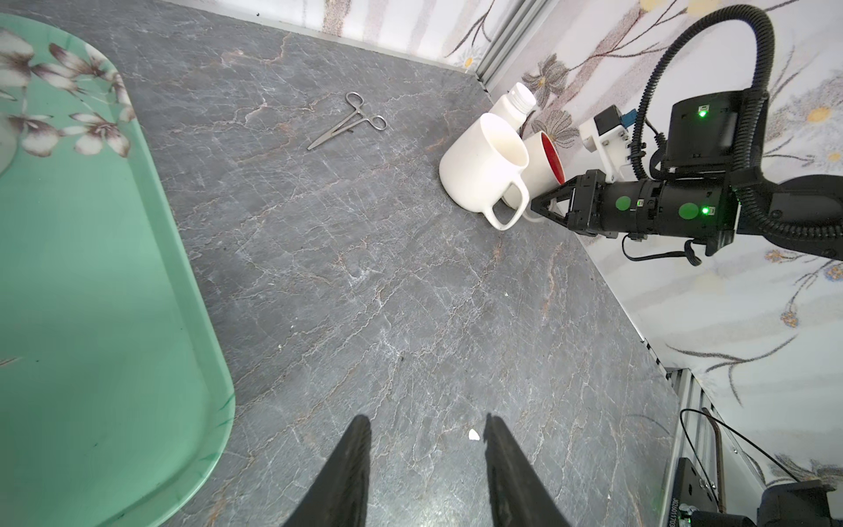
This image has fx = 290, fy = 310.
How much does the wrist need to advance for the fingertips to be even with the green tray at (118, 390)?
That'd be 52 millimeters.
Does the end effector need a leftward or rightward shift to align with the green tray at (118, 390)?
Easy: left.
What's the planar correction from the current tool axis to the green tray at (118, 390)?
The gripper should go 166 millimeters left and 41 millimeters down.
